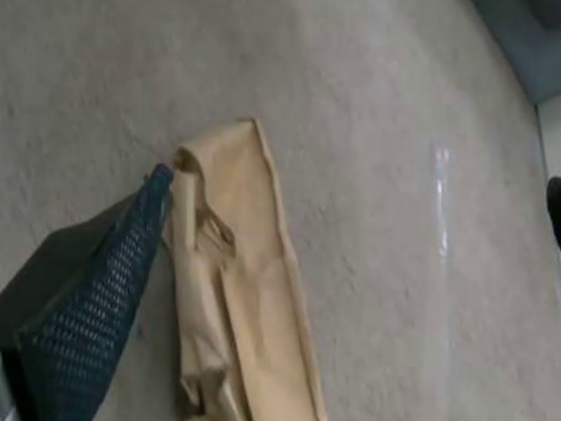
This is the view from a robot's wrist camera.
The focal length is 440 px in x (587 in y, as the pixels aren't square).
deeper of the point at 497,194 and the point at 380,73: The point at 497,194
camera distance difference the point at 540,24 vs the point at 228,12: 46.8 centimeters
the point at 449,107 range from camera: 63.5 centimeters
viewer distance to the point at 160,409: 22.8 centimeters
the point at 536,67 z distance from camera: 89.7 centimeters
